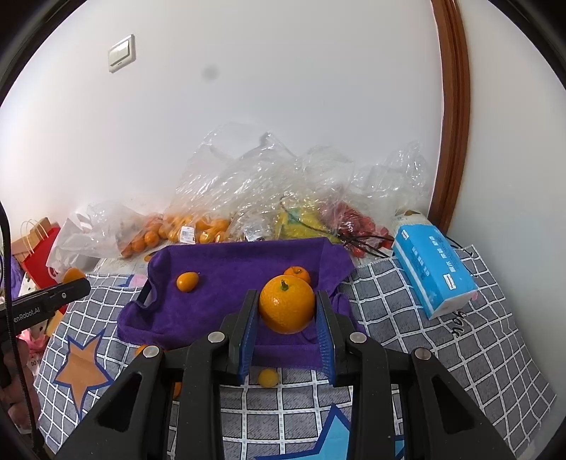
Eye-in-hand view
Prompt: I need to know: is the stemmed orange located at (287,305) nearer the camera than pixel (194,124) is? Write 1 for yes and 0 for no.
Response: 1

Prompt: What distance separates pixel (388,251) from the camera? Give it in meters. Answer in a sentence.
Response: Pixel (388,251) appears at a camera distance of 0.388 meters.

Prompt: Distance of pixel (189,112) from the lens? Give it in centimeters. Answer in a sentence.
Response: Relative to the camera, pixel (189,112) sits at a depth of 38.7 centimeters.

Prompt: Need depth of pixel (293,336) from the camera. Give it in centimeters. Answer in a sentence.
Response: Pixel (293,336) appears at a camera distance of 27.4 centimeters.

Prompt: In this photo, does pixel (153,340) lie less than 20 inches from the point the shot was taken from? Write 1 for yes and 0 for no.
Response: 1

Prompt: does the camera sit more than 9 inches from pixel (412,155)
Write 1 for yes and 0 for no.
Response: 1

